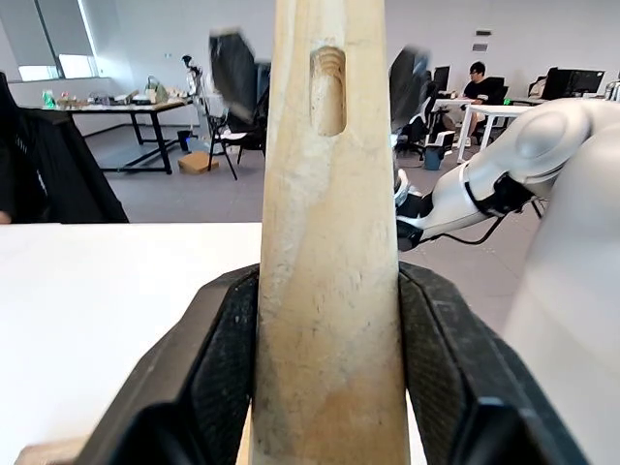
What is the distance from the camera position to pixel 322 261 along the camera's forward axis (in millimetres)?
80

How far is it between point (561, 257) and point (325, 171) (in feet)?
0.934

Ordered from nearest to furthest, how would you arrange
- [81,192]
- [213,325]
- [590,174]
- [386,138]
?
[213,325], [386,138], [590,174], [81,192]

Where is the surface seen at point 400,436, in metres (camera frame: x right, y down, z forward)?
(0.020, 0.046, 0.073)

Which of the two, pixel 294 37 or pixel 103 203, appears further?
pixel 103 203

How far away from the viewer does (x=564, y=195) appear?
264 millimetres

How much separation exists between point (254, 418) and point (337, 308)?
0.118 ft

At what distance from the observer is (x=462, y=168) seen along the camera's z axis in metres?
0.371

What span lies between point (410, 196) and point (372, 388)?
351 mm

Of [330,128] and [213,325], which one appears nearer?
[213,325]

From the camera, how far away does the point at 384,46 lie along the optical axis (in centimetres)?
9.3

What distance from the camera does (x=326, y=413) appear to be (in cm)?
7.5

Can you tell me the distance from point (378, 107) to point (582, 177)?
26.2 centimetres

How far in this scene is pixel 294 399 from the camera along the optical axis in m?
0.075

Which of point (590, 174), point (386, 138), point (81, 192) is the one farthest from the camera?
point (81, 192)

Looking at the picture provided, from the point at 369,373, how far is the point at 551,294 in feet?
0.931

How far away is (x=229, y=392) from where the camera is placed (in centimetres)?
6.5

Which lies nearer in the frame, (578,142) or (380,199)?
(380,199)

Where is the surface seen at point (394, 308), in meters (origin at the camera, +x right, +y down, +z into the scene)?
(0.020, 0.015, 0.077)

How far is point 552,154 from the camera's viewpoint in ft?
0.927

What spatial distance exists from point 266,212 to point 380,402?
5.9 cm

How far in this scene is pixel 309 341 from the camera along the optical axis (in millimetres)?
77

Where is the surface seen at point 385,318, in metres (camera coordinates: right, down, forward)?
(0.018, 0.018, 0.076)
